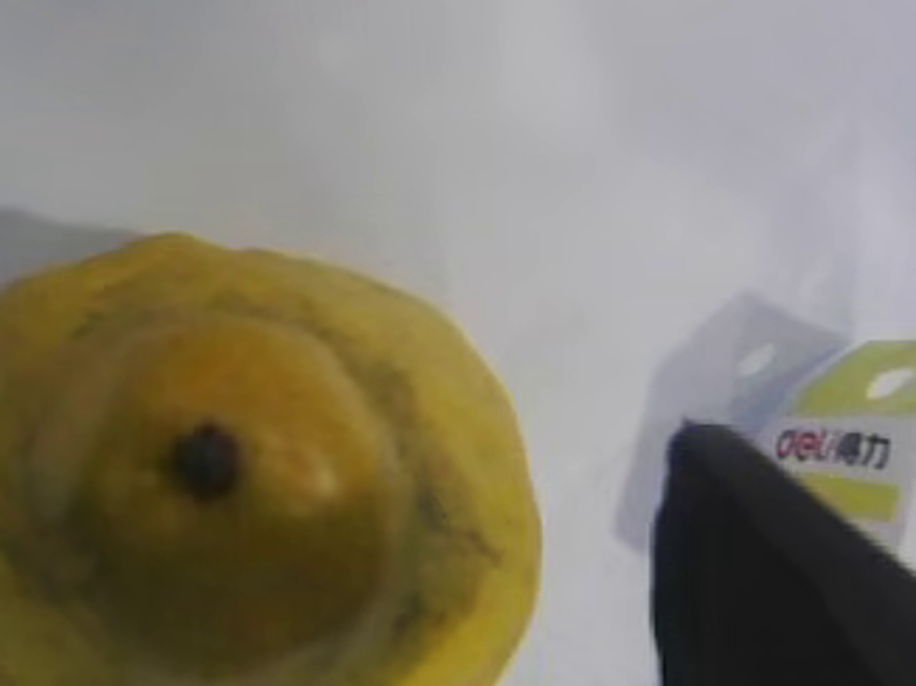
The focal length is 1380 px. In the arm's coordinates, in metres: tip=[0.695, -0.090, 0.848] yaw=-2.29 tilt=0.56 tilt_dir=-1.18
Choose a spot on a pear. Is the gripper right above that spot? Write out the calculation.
Pear: pixel (231, 549)
Going straight down, the gripper lands at: (311, 524)
Offset right in the picture ≈ -0.009 m
Offset up in the picture ≈ -0.001 m
Picture right, in the arm's axes = (cos(yaw), sin(yaw)) = (cos(-2.29), sin(-2.29)) = (-0.659, -0.752)
Picture up, in the arm's axes = (-sin(yaw), cos(yaw)) = (0.752, -0.659)
Move = offset right × picture right + offset up × picture up = -0.009 × (-0.659, -0.752) + (-0.001) × (0.752, -0.659) = (0.005, 0.007) m
Goal = tip + move = (0.695, -0.090) + (0.005, 0.007) = (0.700, -0.083) m
Length of the move = √(0.005² + 0.007²) = 0.009 m
Lined up (within 0.02 m)? 0.009 < 0.02, so yes
